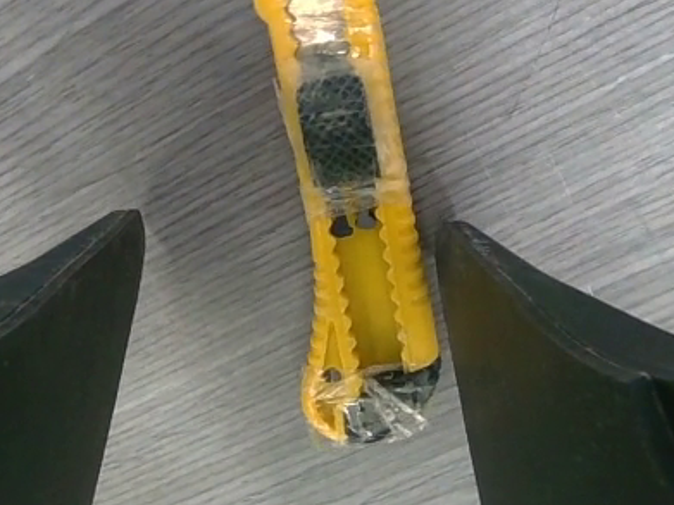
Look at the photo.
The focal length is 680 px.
distance camera the yellow utility knife seen at x=371, y=374
[A] 3 inches
[B] 2 inches
[C] 1 inch
[D] 6 inches

[D] 6 inches

Should the TCP slide left or right to align with the yellow utility knife seen at x=371, y=374?
[A] left
[B] right

[B] right

